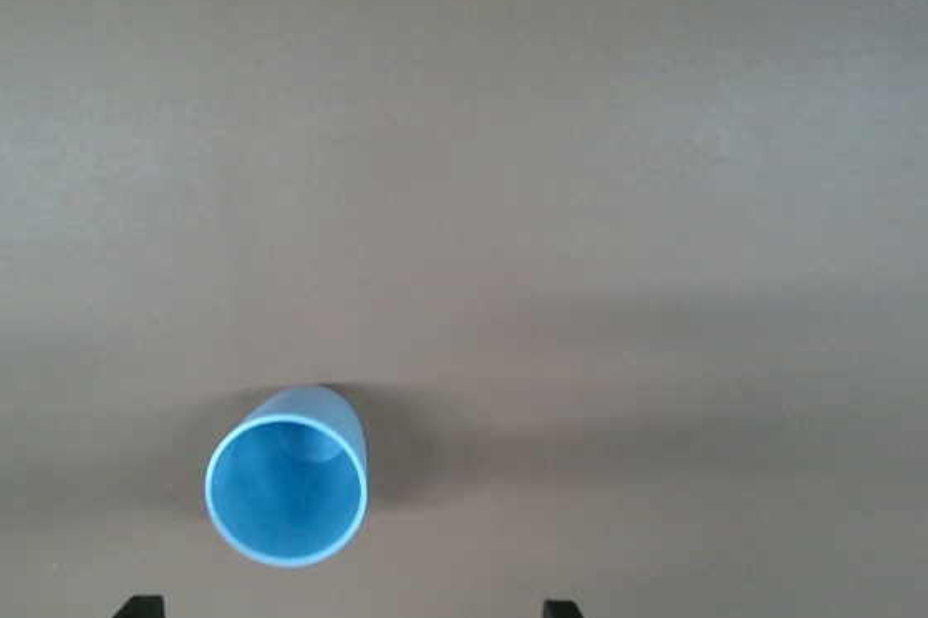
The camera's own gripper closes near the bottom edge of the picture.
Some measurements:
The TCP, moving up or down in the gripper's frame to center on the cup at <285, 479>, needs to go 1.1 in down.
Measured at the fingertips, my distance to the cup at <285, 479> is 9.2 in.
